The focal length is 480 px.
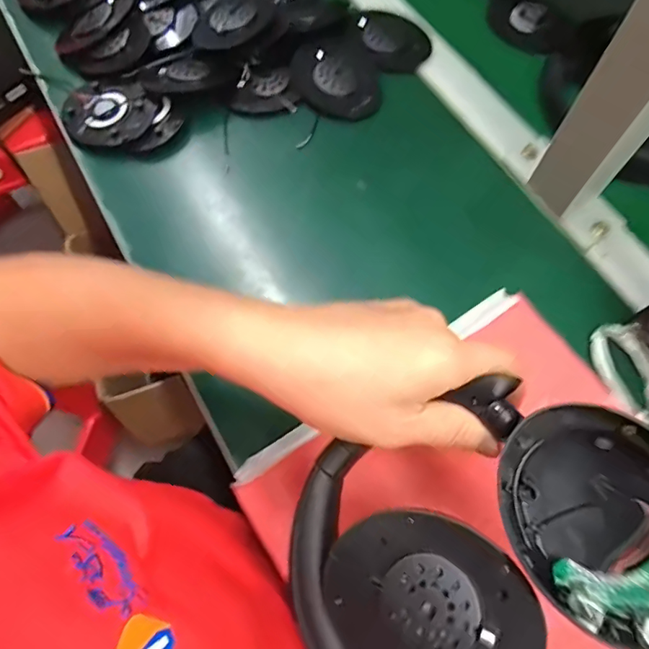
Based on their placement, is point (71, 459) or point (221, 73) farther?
point (221, 73)

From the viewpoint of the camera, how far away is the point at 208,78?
40.7cm

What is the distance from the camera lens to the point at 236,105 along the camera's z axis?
16.15 inches

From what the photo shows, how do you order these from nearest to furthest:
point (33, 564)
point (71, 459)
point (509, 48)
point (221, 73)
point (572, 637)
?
point (33, 564) < point (71, 459) < point (572, 637) < point (221, 73) < point (509, 48)

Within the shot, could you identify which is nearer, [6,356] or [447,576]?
[447,576]

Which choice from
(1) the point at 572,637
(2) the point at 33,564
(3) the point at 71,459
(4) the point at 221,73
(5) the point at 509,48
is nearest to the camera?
(2) the point at 33,564

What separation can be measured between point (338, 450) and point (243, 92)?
32.4 centimetres

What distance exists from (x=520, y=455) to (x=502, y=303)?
0.510 ft

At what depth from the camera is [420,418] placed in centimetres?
20.8

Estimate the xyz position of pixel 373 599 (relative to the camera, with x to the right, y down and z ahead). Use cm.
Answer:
(2.2, 12.0, 21.0)

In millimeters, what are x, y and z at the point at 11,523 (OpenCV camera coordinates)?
(-120, 77, 185)

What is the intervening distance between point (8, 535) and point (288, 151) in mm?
326

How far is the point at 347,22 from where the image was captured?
17.10 inches

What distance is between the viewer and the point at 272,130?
1.337 feet

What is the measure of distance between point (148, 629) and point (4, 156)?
2.582ft

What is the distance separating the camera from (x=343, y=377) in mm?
200

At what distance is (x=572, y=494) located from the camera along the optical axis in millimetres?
211

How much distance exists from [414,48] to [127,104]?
10.10 inches

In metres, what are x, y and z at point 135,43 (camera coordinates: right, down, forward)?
(-0.165, -0.245, 0.419)

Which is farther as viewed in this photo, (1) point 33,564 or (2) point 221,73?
(2) point 221,73

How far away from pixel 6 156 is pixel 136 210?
0.477 m

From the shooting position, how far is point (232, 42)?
40.3 centimetres

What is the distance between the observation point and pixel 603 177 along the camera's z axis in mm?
340
